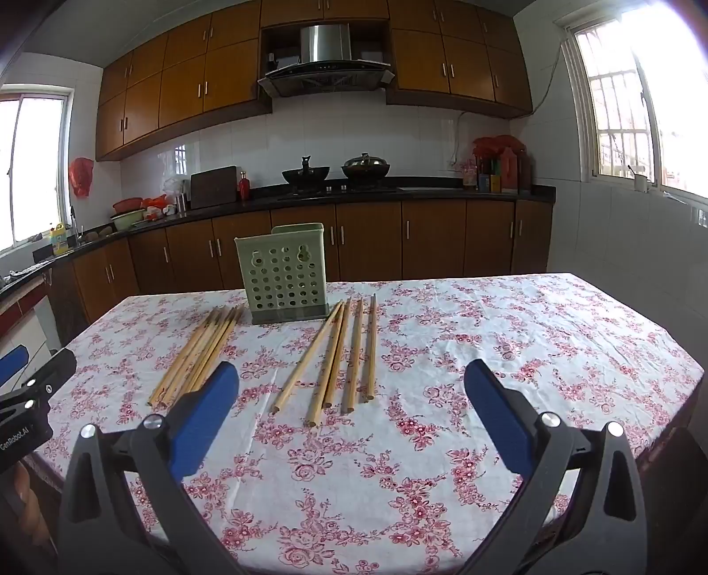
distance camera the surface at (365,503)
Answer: 15.6cm
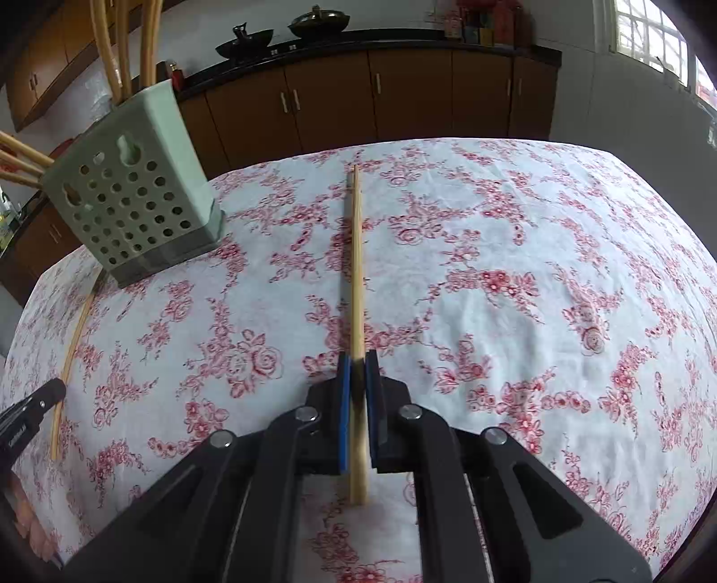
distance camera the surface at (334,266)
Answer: 17.7cm
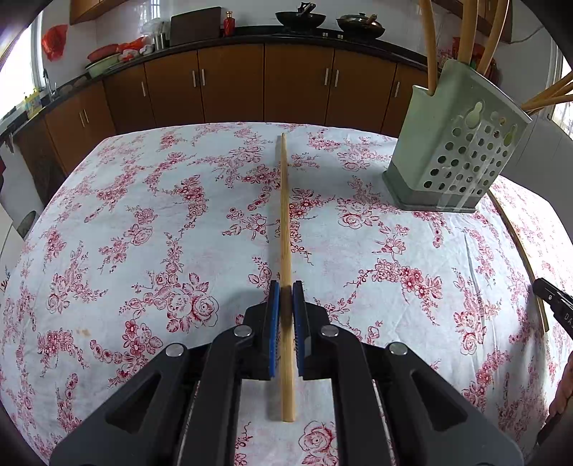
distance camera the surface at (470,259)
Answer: 15.2cm
